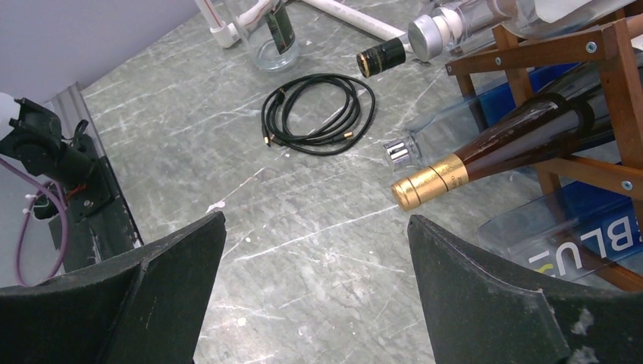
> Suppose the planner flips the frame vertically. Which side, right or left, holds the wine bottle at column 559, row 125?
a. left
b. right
b. right
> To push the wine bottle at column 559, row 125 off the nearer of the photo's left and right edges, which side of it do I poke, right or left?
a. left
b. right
a. left
